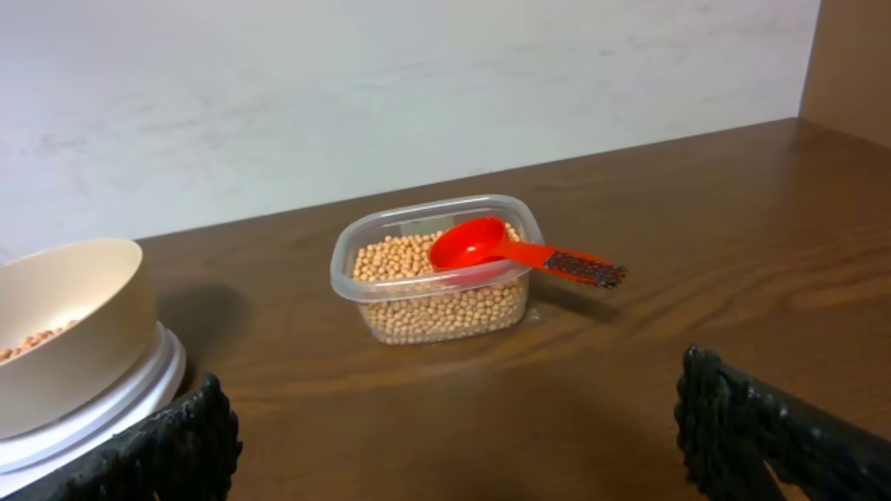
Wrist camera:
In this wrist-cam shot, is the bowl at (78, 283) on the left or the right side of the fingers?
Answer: left
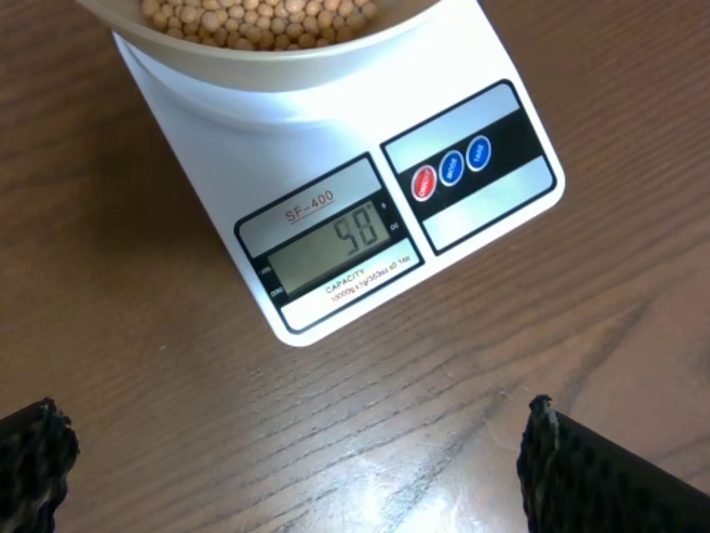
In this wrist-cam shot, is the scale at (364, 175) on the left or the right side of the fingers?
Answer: right
